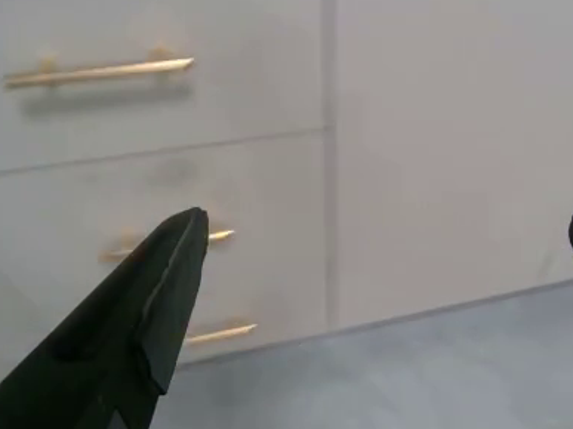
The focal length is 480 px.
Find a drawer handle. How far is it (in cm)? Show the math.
Position in the image: (162, 64)
Edges: (4, 76), (193, 60)
Apparent size = sqrt((193 - 4)^2 + (76 - 60)^2) = 190 px
Actual size: about 17.3 cm
Distance = focal length * actual size / apparent size = 480 * 17.3 / 190 = 43.7 cm
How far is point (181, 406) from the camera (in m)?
0.93
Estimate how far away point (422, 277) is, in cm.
88.9
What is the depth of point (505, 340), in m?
1.04
